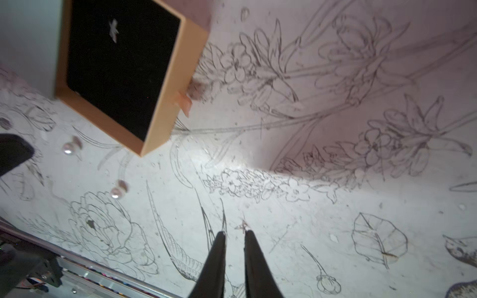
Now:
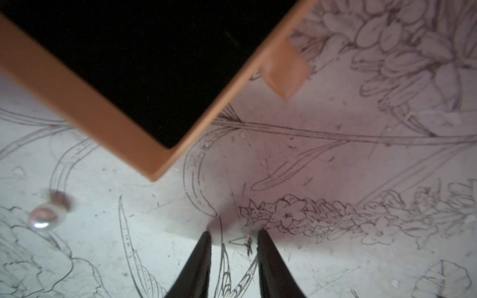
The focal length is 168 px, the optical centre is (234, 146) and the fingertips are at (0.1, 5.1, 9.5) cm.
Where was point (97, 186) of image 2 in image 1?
[136, 176]
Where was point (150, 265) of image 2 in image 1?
[168, 226]
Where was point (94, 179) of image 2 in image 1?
[134, 171]
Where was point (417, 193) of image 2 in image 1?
[305, 157]
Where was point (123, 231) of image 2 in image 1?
[151, 202]
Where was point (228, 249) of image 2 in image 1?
[205, 211]
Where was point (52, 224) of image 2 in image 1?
[119, 197]
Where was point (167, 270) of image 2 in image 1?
[177, 229]
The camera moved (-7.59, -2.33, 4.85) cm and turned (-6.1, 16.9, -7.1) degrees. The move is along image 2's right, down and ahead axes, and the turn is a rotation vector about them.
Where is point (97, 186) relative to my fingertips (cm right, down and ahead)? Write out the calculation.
Match in image 1: (136, 176)
Lens distortion: small
With the camera's turn undone = (136, 176) rotated by (6.1, -16.9, 7.1) degrees = (52, 144)
Parallax in x = 52 - 97 = -45 px
Pixels from centre = 52 - 234 = -182 px
Depth = (focal length * move right - pixels from centre * move ahead) / parallax = (168 * (-7.59) - (-182) * 4.85) / (-45) = (-1275.12 - (-882.7)) / (-45) = -392.42 / (-45) = 8.7 cm
Right of the camera = (x - centre x) * depth / focal length = (97 - 234) * 8.7 / 168 = -7.1 cm
Down from the camera = (y - centre y) * depth / focal length = (186 - 146) * 8.7 / 168 = 2.1 cm
Offset = (right, down, depth) - fingertips = (-7.1, 2.1, 8.7) - (0.1, 5.1, 9.5) = (-7.2, -3.0, -0.8) cm
Between the fingers? no
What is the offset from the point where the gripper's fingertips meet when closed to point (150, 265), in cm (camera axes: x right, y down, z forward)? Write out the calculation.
Match in image 1: (168, 226)
Lens distortion: small
With the camera's turn undone = (168, 226) rotated by (6.1, -16.9, 7.1) degrees = (96, 205)
Parallax in y = 205 - 265 = -60 px
Pixels from centre = 205 - 146 = 59 px
Depth = (focal length * move down - pixels from centre * move ahead) / parallax = (168 * (-2.33) - 59 * 4.85) / (-60) = (-391.44 - 286.15) / (-60) = -677.59 / (-60) = 11.3 cm
Right of the camera ~ -5.6 cm
Down from the camera ~ 7.5 cm
Offset = (right, down, depth) - fingertips = (-5.6, 7.5, 11.3) - (0.1, 5.1, 9.5) = (-5.7, 2.4, 1.8) cm
Between the fingers? no
